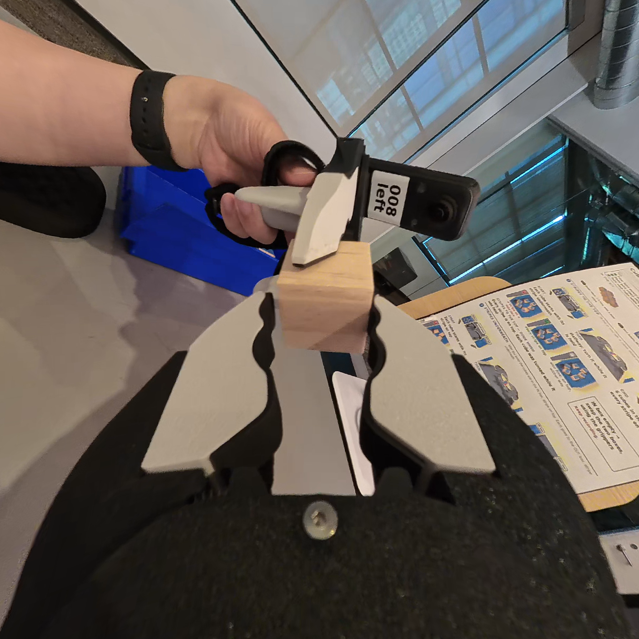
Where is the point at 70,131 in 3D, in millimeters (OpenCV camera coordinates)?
(-185, -140, 218)

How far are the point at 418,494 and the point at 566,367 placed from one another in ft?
1.52

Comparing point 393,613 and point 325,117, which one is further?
point 325,117

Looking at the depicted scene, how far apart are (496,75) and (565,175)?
2.14 metres

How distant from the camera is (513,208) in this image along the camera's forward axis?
4.26 meters

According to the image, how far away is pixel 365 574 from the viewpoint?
0.04 m

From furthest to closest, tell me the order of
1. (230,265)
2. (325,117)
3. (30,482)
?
(325,117), (230,265), (30,482)

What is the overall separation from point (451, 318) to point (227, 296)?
36.7cm

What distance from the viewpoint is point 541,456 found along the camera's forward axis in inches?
2.46

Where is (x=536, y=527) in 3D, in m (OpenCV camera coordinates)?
(0.039, 0.037, 0.051)

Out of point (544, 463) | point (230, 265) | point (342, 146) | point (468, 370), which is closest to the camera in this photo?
point (544, 463)

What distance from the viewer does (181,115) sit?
0.20m

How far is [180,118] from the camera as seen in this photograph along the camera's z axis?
0.672 ft

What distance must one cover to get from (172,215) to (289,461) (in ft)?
1.07

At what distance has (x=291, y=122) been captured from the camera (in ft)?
8.51

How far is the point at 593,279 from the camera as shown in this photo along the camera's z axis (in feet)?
1.52

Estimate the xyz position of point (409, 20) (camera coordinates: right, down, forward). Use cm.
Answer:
(70.8, -233.5, 223.7)

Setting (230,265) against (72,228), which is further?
(230,265)

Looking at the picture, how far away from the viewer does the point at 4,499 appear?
0.18m

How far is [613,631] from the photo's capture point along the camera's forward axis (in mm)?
41

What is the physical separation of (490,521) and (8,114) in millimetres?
344

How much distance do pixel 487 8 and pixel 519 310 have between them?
3.23 m

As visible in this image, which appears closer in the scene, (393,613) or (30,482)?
(393,613)
